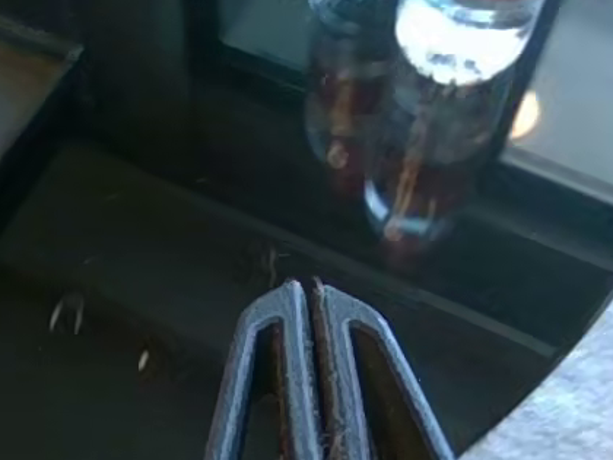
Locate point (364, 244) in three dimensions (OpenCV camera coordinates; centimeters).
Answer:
(2.5, 0.8, 43.4)

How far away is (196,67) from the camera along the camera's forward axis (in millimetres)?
490

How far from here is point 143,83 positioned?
0.483m

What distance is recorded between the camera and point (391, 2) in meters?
0.519

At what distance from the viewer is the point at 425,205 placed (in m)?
0.449

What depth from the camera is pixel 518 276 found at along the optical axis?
1.403 feet

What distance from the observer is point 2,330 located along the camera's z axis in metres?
0.402

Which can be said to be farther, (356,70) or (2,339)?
(356,70)

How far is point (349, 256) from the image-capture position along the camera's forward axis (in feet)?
1.411

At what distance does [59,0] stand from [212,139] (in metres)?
0.124

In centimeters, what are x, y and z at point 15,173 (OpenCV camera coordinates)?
(-14.0, -2.7, 45.0)

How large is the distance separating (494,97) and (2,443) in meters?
0.287

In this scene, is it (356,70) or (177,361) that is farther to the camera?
(356,70)

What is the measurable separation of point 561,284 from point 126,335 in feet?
0.635

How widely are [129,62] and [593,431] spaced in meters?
0.582

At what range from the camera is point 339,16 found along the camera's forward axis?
514 millimetres

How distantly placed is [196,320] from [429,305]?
10.2cm

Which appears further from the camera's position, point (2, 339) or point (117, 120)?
point (117, 120)

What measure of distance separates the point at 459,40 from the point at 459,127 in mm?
43

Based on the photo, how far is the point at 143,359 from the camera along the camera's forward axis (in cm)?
39.7

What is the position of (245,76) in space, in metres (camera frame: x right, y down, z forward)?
(-0.032, -0.076, 0.489)
